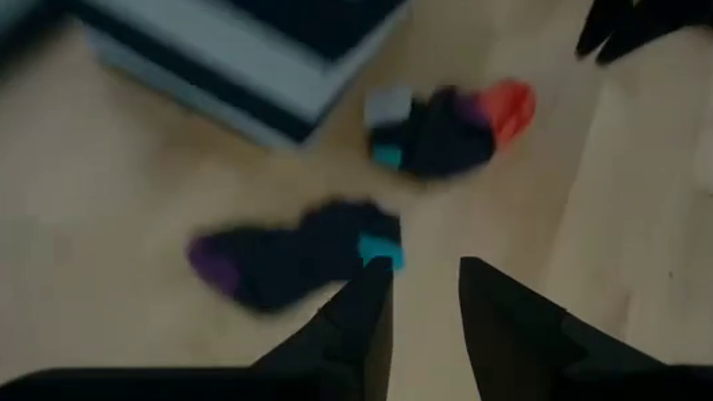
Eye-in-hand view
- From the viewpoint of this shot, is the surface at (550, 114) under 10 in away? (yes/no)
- No.
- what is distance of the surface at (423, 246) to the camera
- 14.5 in.
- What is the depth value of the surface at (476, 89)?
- 17.2 in.
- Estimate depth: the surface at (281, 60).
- 10.0 in.
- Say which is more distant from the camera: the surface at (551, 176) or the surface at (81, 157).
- The surface at (551, 176).
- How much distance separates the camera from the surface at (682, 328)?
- 14.9 in.
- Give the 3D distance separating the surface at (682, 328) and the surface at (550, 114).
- 9.5 in.
